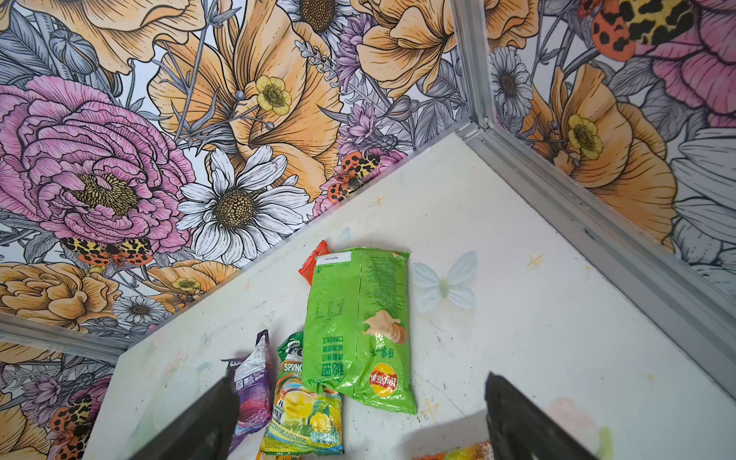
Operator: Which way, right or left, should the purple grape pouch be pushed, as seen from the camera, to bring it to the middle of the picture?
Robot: right
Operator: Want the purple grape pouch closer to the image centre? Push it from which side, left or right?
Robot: left
